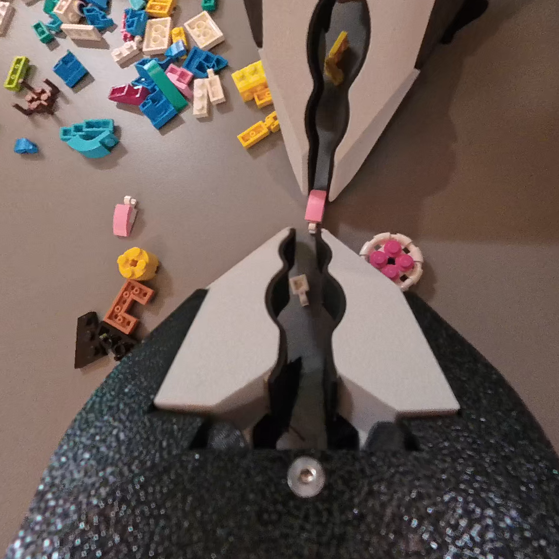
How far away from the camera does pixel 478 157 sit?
143 mm

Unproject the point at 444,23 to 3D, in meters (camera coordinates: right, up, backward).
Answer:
(0.057, 0.088, -0.096)

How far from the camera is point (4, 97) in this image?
0.212 m

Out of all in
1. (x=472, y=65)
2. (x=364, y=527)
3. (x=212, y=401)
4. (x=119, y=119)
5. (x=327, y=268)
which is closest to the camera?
(x=364, y=527)

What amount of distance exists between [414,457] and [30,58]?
1.013 ft

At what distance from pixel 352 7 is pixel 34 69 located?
212mm

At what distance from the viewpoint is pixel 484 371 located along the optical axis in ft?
0.227

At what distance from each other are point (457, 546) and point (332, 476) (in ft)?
0.061

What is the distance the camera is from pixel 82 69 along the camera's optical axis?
7.77 inches

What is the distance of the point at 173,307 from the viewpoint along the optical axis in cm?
16.2

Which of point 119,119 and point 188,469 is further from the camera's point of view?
point 119,119

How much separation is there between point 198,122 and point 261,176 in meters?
0.054

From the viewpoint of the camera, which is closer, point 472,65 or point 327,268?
point 327,268

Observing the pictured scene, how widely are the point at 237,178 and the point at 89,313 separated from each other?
0.104 m

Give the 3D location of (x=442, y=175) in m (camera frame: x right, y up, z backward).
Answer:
(0.082, 0.052, -0.145)

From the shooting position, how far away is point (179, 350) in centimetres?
7.9

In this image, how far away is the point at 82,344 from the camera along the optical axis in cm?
16.4

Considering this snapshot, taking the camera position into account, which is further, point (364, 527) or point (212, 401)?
point (212, 401)

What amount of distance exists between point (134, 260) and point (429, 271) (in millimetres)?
146

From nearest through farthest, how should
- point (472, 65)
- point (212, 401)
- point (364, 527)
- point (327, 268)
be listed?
point (364, 527) → point (212, 401) → point (327, 268) → point (472, 65)

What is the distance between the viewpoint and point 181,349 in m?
0.079

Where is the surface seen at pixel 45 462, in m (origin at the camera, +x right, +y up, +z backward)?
(-0.110, -0.086, -0.161)

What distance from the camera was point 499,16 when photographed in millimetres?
152
